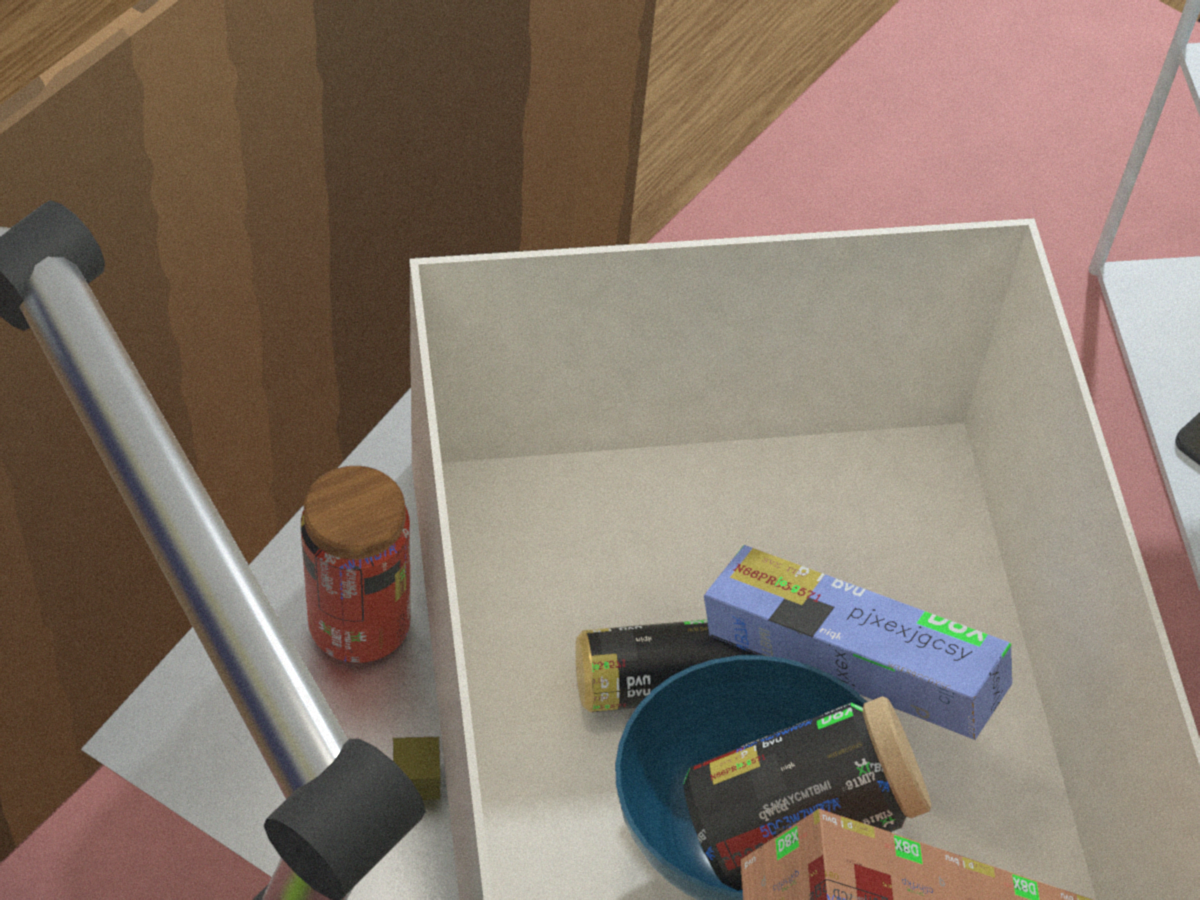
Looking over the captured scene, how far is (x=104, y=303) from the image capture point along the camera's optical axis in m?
1.814

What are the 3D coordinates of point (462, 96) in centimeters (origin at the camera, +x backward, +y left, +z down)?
(-211.9, 12.6, -32.5)

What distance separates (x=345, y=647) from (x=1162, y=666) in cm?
51.7

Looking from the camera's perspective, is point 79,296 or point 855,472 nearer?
point 79,296

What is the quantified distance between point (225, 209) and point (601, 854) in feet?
2.304

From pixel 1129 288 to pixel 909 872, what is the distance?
26.12 inches

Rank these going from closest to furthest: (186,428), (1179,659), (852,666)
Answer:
(852,666) < (1179,659) < (186,428)

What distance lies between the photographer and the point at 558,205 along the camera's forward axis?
243.8 centimetres

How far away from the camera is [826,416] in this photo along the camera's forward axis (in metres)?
1.621

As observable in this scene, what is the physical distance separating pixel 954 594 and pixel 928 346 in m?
0.169

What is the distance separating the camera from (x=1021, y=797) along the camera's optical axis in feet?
4.862

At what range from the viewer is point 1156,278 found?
1.735 m

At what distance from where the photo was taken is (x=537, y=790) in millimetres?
1463

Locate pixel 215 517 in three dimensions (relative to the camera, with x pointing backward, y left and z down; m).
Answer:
(-1.199, 0.200, 0.035)

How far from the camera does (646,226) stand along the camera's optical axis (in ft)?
9.096

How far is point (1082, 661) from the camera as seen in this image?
4.711 feet

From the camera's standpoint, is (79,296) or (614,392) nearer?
(79,296)
